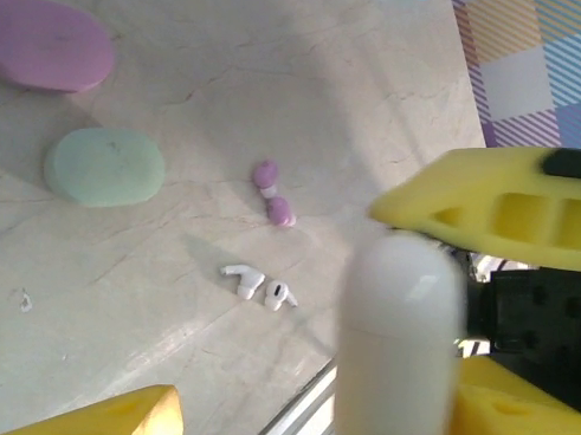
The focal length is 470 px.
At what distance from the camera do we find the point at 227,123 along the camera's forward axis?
1.093ft

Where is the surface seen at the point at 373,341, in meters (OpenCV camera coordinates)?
(0.013, 0.019, 0.070)

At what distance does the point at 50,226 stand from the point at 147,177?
5.5cm

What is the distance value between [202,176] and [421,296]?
0.852 ft

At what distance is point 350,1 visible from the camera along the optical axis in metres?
0.45

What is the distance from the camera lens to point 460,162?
10.6 centimetres

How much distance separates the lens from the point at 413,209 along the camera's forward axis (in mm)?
100

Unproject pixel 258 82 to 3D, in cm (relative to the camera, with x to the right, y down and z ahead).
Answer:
(-2.4, -10.2, 35.6)

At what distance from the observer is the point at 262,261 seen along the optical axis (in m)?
0.35

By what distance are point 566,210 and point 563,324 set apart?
2.48 inches

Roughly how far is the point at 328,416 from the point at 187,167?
0.774 feet

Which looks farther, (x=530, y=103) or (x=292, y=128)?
(x=530, y=103)

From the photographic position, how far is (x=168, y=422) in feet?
0.29

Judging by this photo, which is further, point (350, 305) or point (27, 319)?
point (27, 319)

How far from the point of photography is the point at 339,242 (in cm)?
40.8

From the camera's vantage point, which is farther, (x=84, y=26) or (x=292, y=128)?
(x=292, y=128)

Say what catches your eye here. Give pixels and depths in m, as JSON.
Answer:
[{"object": "closed pink case", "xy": [44, 40], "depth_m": 0.229}, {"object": "closed mint case", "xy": [103, 164], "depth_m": 0.243}]

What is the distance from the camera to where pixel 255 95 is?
1.156 ft
